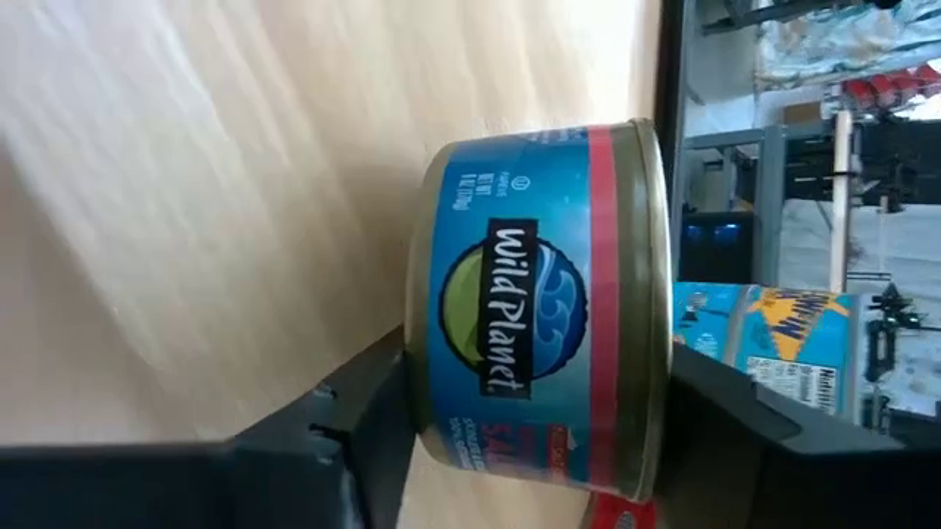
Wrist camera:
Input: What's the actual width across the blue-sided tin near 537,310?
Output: approximately 0.045 metres
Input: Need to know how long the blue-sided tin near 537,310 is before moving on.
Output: approximately 0.067 metres
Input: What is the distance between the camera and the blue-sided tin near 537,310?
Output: approximately 0.080 metres
